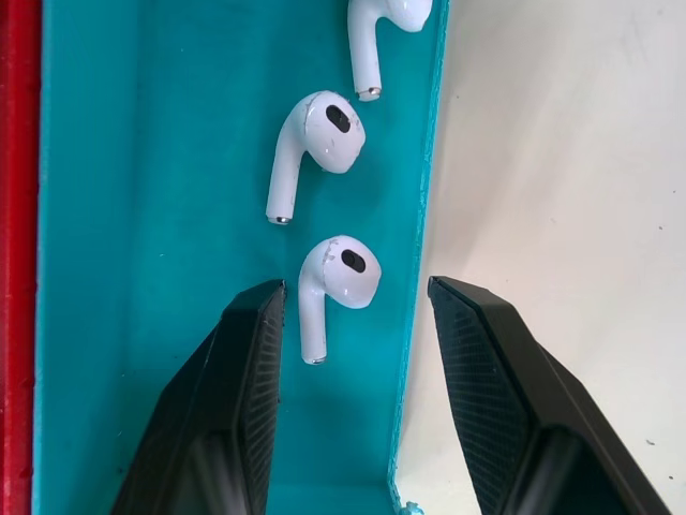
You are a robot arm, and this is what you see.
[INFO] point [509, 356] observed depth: 65 mm.
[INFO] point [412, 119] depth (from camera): 110 mm.
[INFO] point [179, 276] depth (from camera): 110 mm.
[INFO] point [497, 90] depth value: 112 mm.
